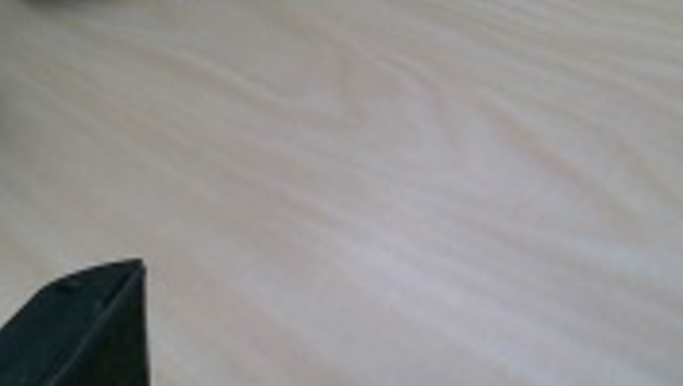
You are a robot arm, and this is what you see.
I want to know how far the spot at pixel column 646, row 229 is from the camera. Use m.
0.216 meters.
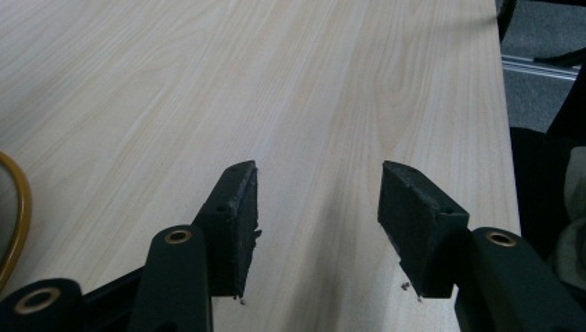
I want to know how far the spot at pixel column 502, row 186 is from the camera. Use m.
0.163 meters.
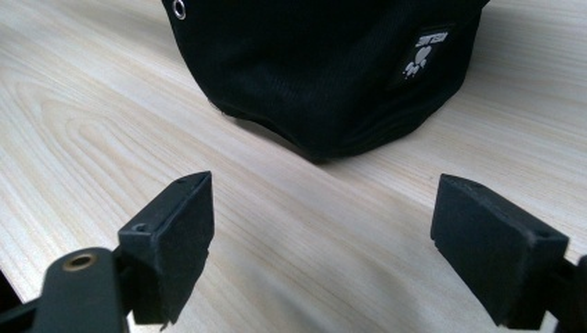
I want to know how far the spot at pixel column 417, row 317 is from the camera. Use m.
0.110 meters.
